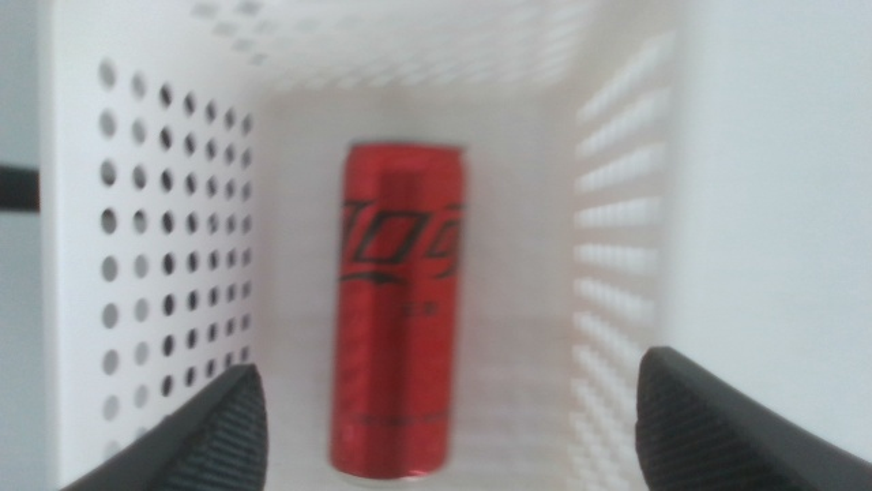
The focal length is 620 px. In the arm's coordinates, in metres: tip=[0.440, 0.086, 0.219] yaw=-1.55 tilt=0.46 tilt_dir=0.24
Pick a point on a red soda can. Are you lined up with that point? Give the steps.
Red soda can: at (399, 340)
Spot straight below the gripper: (488, 333)
Error right in the picture ~ -0.031 m
Error up in the picture ~ 0.003 m
Picture right, in the arm's axes = (cos(yaw), sin(yaw)) = (cos(-1.55), sin(-1.55)) = (0.021, -1.000)
Picture up, in the arm's axes = (-sin(yaw), cos(yaw)) = (1.000, 0.021)
Move = error right * picture right + error up * picture up = -0.031 * (0.021, -1.000) + 0.003 * (1.000, 0.021) = (0.002, 0.031) m
Target = tip + move = (0.440, 0.086) + (0.002, 0.031) = (0.442, 0.117) m
Distance to move = sqrt(0.002**2 + 0.031**2) = 0.031 m
Lined up (within 0.02 m)? 0.031 >= 0.02, so no
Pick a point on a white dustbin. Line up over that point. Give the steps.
White dustbin: at (620, 205)
Spot straight below the gripper: (488, 333)
Error right in the picture ~ 0.052 m
Error up in the picture ~ 0.049 m
Picture right, in the arm's axes = (cos(yaw), sin(yaw)) = (cos(-1.55), sin(-1.55)) = (0.021, -1.000)
Picture up, in the arm's axes = (-sin(yaw), cos(yaw)) = (1.000, 0.021)
Move = error right * picture right + error up * picture up = 0.052 * (0.021, -1.000) + 0.049 * (1.000, 0.021) = (0.050, -0.051) m
Target = tip + move = (0.440, 0.086) + (0.050, -0.051) = (0.490, 0.035) m
Distance to move = sqrt(0.050**2 + (-0.051)**2) = 0.071 m
Already lined up (within 0.02 m)? 0.071 >= 0.02, so no
